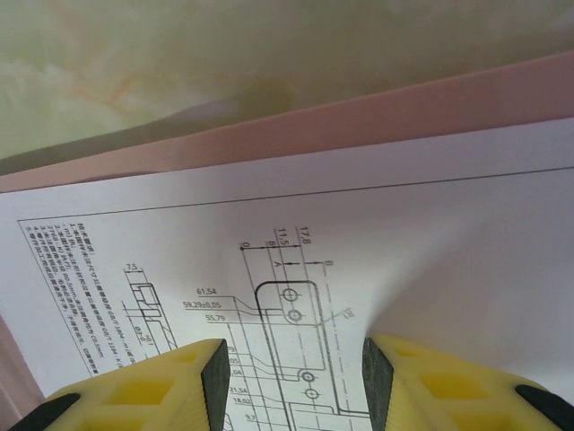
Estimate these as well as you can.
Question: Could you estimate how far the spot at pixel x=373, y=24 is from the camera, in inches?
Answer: 3 inches

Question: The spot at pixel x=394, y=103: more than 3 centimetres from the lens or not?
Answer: Yes

